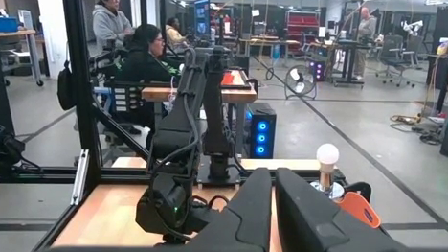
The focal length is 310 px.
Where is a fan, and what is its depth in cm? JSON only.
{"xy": [299, 77], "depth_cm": 550.6}
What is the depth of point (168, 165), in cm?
49.3
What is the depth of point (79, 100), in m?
0.798
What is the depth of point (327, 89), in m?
5.998
